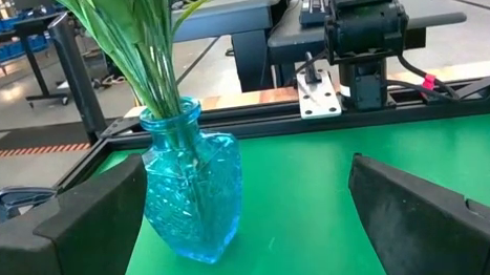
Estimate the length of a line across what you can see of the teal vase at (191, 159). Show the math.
True size ≈ 12.8 cm
Opposite edges: (189, 97), (196, 259)
Size in the image = √((196 - 189)² + (259 - 97)²) = 162 px
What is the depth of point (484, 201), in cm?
27.0
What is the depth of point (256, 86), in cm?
75.6
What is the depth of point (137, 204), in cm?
9.7
